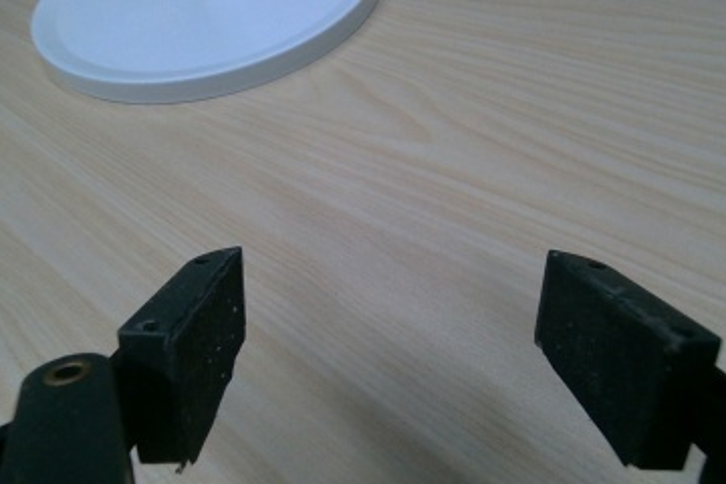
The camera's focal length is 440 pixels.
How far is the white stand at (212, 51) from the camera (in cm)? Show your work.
Real size ≈ 15.8 cm
Endpoints: (39, 51), (327, 51)
Size in pixels = 327 - 39 = 288 px
Depth = focal length · real size / size in pixels = 440 · 15.8 / 288 = 24.1 cm
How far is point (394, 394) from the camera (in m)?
0.13
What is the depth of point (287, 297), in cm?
15.1
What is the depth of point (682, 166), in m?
0.17
